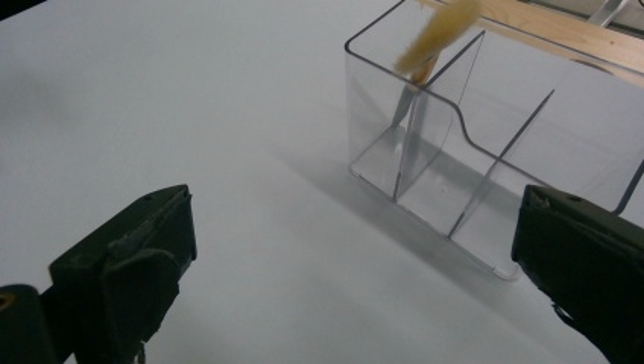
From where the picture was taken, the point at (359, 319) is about 18.7 centimeters away.
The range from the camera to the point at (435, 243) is 20.7 centimeters.
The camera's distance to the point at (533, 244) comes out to 8.2 centimeters.
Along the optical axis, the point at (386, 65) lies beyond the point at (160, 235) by 10.9 centimeters.
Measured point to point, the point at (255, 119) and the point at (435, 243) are 17.1 centimeters apart.
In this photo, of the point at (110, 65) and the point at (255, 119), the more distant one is the point at (110, 65).
